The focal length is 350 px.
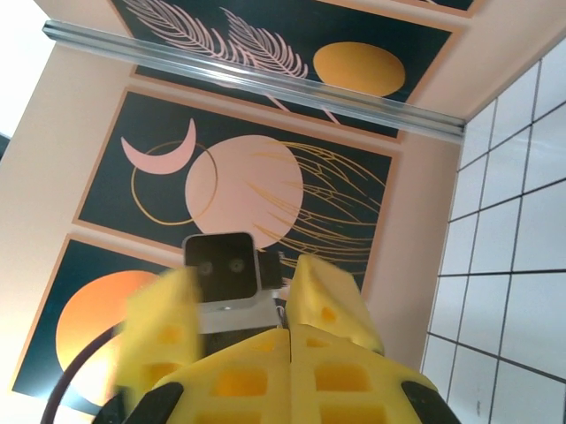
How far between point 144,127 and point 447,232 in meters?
0.659

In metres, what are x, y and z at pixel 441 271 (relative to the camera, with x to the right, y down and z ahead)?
(0.279, 0.098, 0.610)

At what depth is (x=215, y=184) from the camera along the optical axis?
0.746 metres

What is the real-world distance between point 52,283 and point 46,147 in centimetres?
29.8

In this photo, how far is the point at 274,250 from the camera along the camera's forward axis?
28.28 inches

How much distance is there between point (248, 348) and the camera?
7.7 centimetres

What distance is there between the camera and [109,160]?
0.756m

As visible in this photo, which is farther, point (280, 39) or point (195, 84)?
point (195, 84)

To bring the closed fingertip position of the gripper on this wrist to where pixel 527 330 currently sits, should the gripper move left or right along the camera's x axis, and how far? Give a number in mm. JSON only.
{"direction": "right", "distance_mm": 256}

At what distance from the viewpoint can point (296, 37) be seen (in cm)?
62.7

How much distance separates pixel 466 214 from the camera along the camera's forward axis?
1.875ft

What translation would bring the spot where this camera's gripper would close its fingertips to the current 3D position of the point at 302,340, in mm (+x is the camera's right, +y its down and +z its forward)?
(3, -6, -13)

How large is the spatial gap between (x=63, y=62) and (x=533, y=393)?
102.3 centimetres

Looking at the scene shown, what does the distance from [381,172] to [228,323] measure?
0.618 meters

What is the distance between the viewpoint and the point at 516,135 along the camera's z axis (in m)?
0.482

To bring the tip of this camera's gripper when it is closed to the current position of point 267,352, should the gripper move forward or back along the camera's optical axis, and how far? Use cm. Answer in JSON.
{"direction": "back", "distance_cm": 1.8}

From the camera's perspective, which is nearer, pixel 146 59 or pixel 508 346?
pixel 508 346

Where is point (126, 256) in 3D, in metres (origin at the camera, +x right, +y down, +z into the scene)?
(-0.322, 0.084, 0.718)

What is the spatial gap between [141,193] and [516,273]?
2.224 feet

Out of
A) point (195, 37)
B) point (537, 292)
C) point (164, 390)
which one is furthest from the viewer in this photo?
point (195, 37)

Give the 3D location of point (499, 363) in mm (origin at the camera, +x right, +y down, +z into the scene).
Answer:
(247, 169, 395)

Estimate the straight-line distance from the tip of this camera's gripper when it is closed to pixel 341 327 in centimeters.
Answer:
2.4

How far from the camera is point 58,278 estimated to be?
27.94 inches

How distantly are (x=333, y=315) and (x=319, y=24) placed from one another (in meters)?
0.591

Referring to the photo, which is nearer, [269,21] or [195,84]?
[269,21]

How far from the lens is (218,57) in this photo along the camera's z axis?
29.65 inches

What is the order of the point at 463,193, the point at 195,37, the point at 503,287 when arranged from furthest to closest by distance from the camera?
the point at 195,37
the point at 463,193
the point at 503,287
